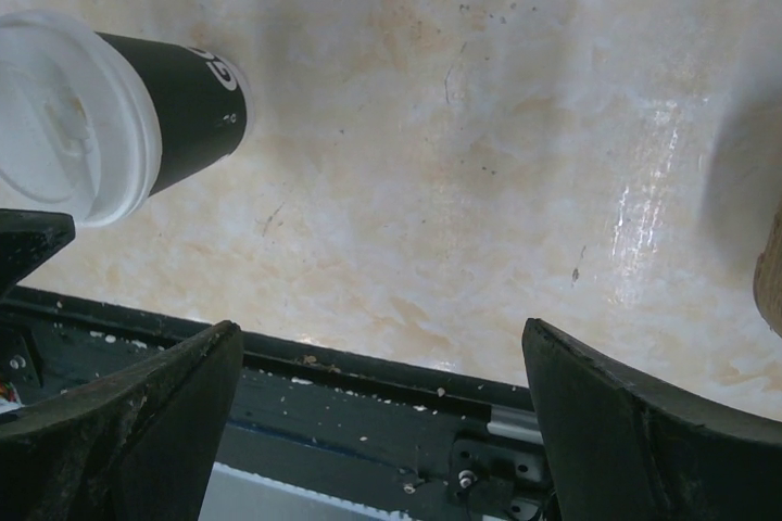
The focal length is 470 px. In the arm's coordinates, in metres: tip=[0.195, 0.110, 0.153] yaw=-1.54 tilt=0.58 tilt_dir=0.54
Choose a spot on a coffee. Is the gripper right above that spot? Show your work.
Coffee: pixel (189, 103)
Spot straight below the gripper: (459, 215)
Error right in the image: about -0.122 m
Error up in the image: about 0.064 m
Image right, in the arm's axes = (cos(yaw), sin(yaw)) = (cos(-1.54), sin(-1.54)) = (0.031, -1.000)
Image up, in the arm's axes = (-sin(yaw), cos(yaw)) = (1.000, 0.031)
Move = error right * image right + error up * image up = -0.122 * (0.031, -1.000) + 0.064 * (1.000, 0.031) = (0.060, 0.124) m
Target = tip + move = (0.195, 0.110) + (0.060, 0.124) = (0.255, 0.234) m
Distance to move = sqrt(0.060^2 + 0.124^2) = 0.138 m
Lined up (within 0.02 m)? 0.138 >= 0.02, so no
